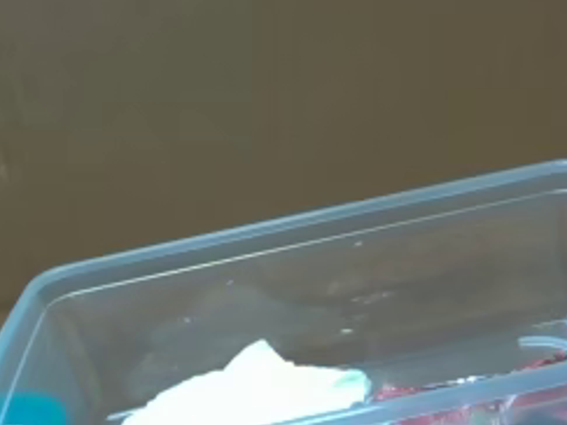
the point at (502,309) camera distance: 0.45 m.
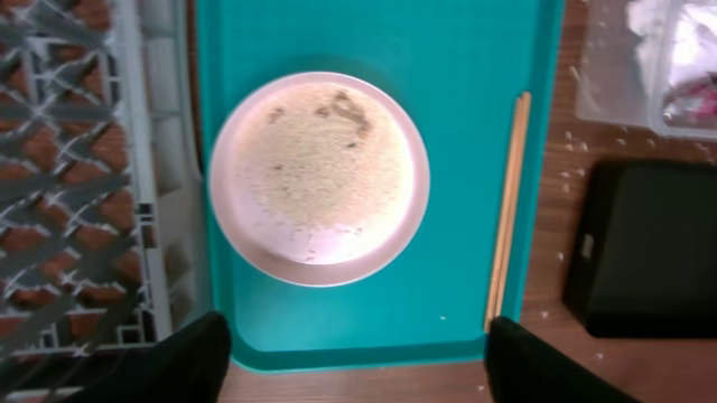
the grain-speckled white plate at pixel (319,179) camera distance: 0.32 m.
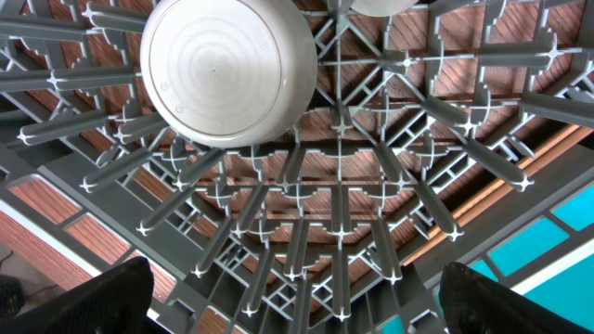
the upturned white bowl at pixel (227,64) camera distance: 0.18 m.
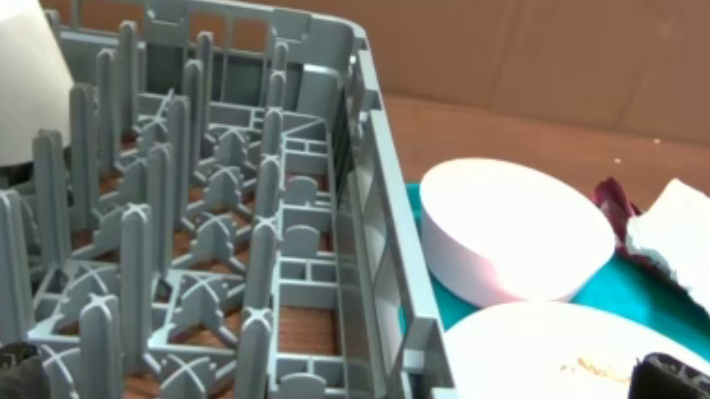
the point at (137,118) camera distance: 0.45 m.
